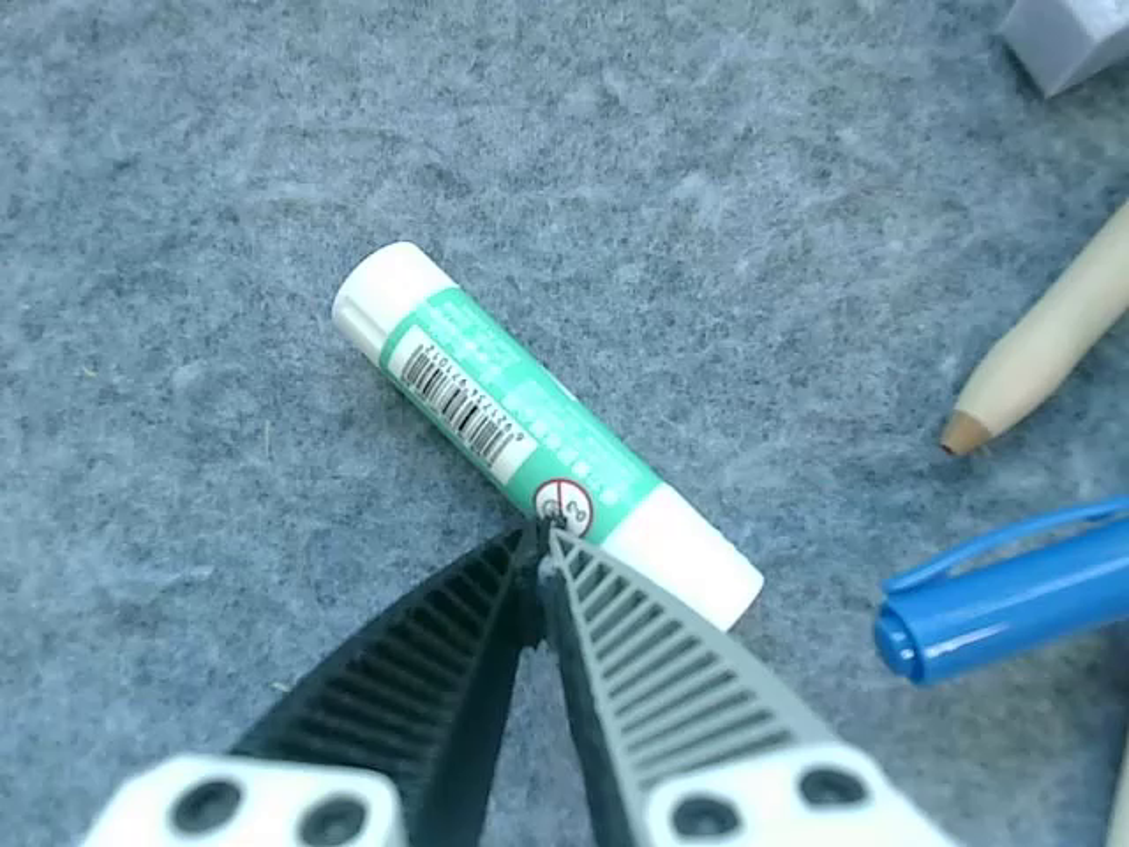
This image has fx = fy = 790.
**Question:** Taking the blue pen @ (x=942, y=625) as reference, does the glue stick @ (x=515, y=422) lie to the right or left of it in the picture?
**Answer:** left

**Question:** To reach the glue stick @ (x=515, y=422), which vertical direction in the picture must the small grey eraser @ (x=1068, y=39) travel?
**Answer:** down

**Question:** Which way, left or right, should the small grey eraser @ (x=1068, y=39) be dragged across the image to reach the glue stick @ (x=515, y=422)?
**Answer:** left

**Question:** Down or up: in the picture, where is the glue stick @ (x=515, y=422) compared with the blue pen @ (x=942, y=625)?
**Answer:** up

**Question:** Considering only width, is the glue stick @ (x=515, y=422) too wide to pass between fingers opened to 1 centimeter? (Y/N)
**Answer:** Y

